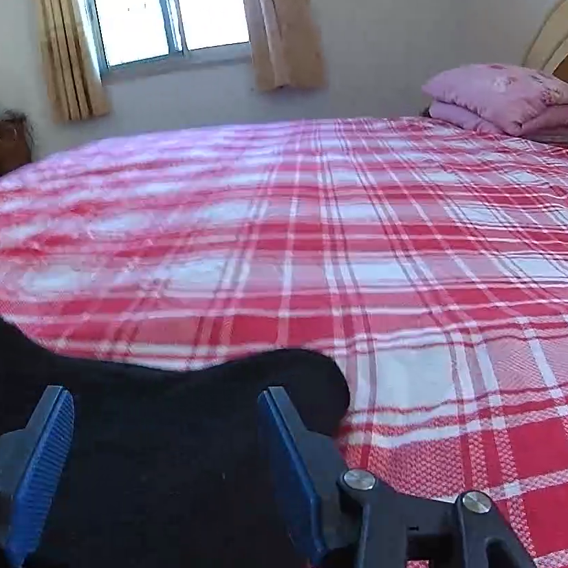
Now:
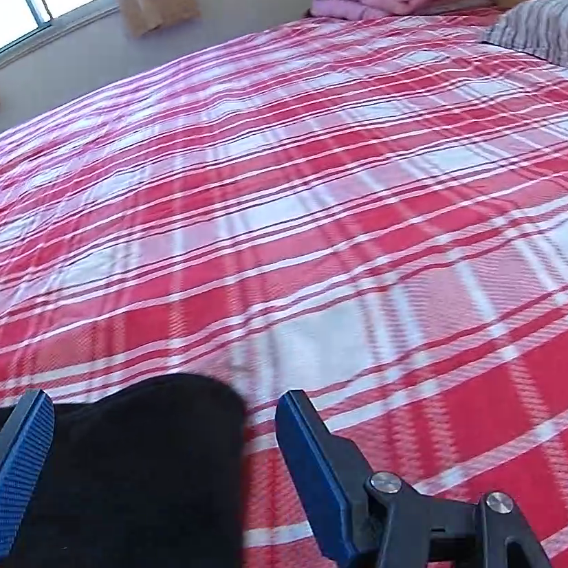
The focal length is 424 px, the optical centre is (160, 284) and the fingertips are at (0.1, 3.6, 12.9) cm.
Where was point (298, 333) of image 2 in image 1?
[394, 362]
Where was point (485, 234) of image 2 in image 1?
[556, 325]
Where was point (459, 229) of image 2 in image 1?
[535, 316]
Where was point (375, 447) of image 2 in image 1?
[452, 458]
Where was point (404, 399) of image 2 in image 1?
[477, 427]
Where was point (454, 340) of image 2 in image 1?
[522, 393]
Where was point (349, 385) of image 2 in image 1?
[434, 409]
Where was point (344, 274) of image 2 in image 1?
[438, 327]
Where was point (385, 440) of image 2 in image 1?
[459, 454]
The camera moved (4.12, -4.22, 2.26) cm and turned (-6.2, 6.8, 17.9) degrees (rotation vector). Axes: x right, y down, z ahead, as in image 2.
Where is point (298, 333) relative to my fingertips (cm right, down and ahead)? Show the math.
Same point in image 1: (394, 362)
Lens distortion: significant, but it mostly cancels in the depth
Corrected for the turn = (394, 362) rotated by (6.2, -6.8, -17.9) degrees = (337, 250)
Parallax in y = 250 - 333 = -83 px
Pixels from centre = 250 - 284 = -34 px
Depth = (focal length * move down - pixels from centre * move ahead) / parallax = (424 * (-4.22) - (-34) * 2.26) / (-83) = (-1789.28 - (-76.84)) / (-83) = -1712.44 / (-83) = 20.6 cm
Right of the camera ~ 7.0 cm
Down from the camera ~ 2.5 cm
From the fingertips = (right, down, depth) - fingertips = (7.0, 2.5, 20.6) - (0.1, 3.6, 12.9) = (6.9, -1.1, 7.7) cm
Between the fingers? no
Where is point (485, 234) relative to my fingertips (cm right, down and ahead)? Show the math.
Same point in image 1: (556, 325)
Lens distortion: too large to triangulate
Depth ~ 18.1 cm
Right of the camera ~ 17.9 cm
Down from the camera ~ -2.7 cm
From the fingertips = (right, down, depth) - fingertips = (17.9, -2.7, 18.1) - (0.1, 3.6, 12.9) = (17.8, -6.3, 5.2) cm
Between the fingers? no
